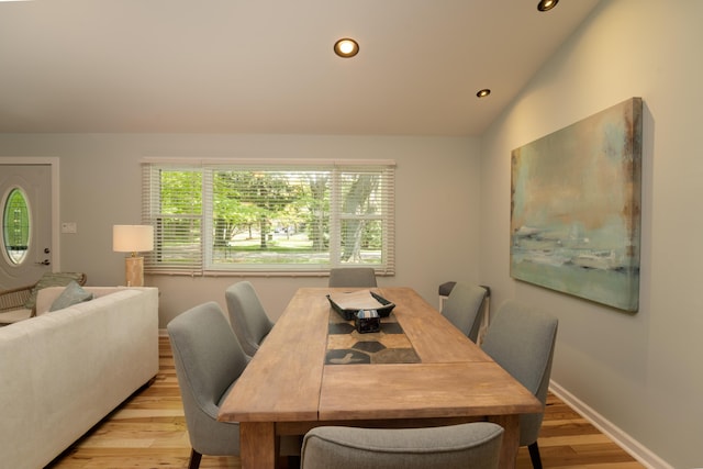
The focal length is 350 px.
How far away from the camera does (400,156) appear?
3920 mm

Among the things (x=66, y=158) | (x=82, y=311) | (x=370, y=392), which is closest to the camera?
(x=370, y=392)

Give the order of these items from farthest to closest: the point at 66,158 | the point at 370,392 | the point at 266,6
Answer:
the point at 66,158 > the point at 266,6 > the point at 370,392

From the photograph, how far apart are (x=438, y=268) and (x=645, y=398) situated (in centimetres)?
221

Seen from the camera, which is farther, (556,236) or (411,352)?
(556,236)

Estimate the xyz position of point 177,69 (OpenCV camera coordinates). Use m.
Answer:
(-1.44, -1.37, 2.88)

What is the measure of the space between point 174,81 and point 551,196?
324cm

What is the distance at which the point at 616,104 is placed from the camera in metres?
2.03

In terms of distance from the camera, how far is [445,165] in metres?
3.94

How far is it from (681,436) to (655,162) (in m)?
1.36

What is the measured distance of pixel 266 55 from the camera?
2746 millimetres

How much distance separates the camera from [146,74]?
294 centimetres

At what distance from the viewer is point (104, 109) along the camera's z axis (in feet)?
11.1

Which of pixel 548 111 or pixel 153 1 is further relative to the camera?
pixel 548 111

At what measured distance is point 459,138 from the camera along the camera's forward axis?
3943 mm

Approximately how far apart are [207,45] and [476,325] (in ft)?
8.98

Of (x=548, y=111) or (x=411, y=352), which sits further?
(x=548, y=111)

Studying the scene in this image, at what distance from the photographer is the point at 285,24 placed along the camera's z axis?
97.2 inches

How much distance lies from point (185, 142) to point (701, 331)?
14.3 ft

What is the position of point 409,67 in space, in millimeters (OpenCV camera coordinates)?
(473, -1368, 2854)

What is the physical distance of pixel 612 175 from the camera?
6.71 feet

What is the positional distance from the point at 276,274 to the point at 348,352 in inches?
105

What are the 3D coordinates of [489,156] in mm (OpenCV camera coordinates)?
(1488, -842, 3758)
